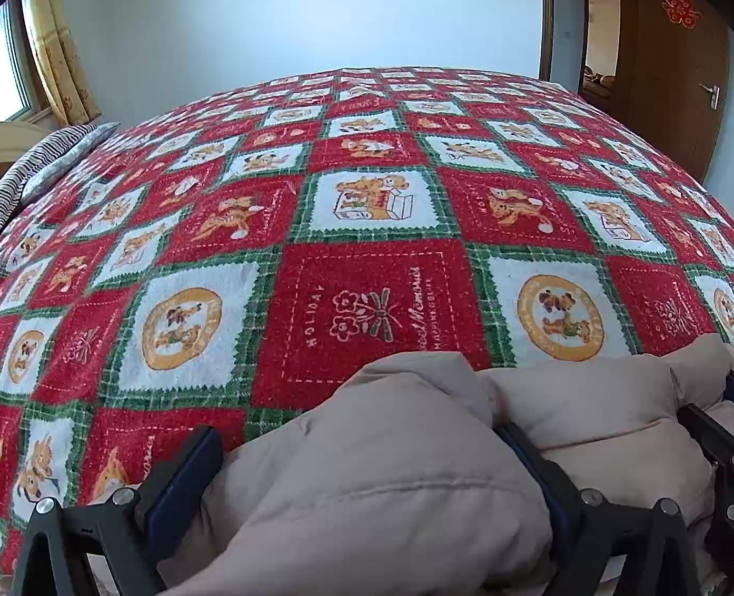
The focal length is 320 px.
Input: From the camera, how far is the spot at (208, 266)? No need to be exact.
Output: Roughly 0.17 meters.
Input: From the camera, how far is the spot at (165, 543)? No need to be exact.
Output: Roughly 0.05 meters.
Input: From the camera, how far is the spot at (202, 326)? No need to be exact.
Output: Roughly 0.14 meters.
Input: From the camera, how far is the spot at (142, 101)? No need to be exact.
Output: Roughly 1.28 meters.
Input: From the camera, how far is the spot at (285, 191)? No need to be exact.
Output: Roughly 0.21 meters.
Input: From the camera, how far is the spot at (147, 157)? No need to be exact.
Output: Roughly 0.38 meters.
